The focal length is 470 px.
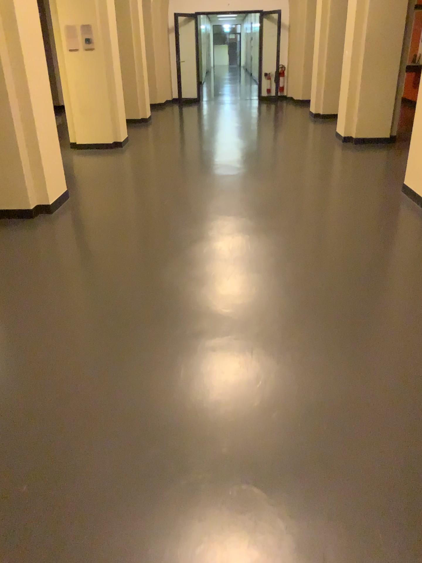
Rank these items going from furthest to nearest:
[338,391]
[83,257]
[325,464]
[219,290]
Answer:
[83,257] > [219,290] > [338,391] > [325,464]

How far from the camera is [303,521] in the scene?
1.51 metres

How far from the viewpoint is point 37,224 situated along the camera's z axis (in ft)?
13.9

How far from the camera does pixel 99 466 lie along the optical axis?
5.67 feet

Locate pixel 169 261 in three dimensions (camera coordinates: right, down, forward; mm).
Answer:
(-298, -100, 3395)

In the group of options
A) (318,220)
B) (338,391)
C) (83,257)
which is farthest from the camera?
(318,220)

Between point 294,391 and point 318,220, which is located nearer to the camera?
point 294,391

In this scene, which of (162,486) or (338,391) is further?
(338,391)

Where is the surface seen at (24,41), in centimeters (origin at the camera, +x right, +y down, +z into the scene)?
(-156, -195, 390)

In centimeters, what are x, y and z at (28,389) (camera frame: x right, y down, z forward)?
(-83, 52, 213)

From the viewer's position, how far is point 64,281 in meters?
3.15

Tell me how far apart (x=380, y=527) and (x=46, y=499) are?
1.12 metres

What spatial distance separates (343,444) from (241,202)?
3.14 meters

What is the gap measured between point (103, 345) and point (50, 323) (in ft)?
1.36

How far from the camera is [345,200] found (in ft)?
15.0

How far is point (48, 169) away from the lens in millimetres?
4410

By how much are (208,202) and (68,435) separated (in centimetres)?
314

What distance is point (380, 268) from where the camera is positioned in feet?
10.5

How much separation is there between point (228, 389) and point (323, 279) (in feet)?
4.14

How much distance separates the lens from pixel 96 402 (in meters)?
2.05

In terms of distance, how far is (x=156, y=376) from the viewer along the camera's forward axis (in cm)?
221

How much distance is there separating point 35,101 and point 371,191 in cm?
335

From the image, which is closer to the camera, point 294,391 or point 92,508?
point 92,508
